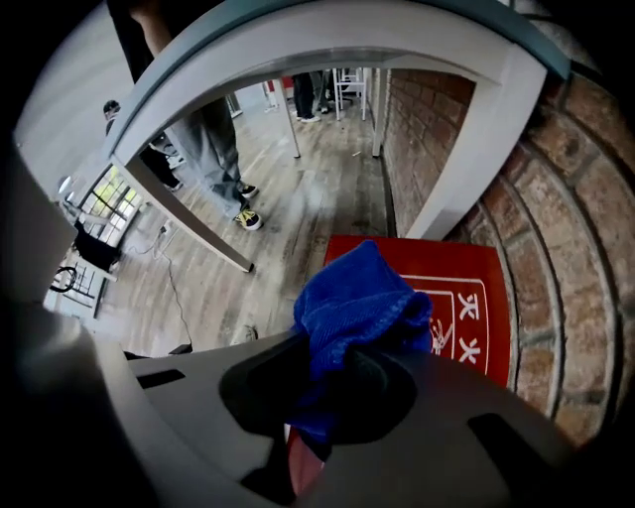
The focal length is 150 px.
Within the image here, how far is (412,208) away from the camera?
47.2 cm

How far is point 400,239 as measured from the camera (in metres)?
0.14

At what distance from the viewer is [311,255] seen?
30.05 inches

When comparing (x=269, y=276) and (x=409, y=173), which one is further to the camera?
(x=269, y=276)

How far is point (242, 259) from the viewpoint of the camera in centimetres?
69.9

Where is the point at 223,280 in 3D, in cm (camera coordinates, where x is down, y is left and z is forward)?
(15.1, 55.6, 77.0)

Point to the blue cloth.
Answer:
(362, 297)

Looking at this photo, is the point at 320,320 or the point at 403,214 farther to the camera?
the point at 403,214

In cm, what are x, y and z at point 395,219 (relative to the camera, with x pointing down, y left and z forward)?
(-16.7, -36.4, 67.3)

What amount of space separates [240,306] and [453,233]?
2.836 feet

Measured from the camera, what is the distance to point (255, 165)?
1303mm

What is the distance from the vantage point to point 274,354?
0.06 meters

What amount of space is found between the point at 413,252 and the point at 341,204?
0.82 metres

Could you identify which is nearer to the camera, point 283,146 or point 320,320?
point 320,320

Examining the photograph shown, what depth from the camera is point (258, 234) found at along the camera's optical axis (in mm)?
876

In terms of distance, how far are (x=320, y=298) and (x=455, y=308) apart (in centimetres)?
11.5

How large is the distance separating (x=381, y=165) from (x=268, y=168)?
38.67 inches

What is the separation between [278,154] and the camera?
1329 millimetres
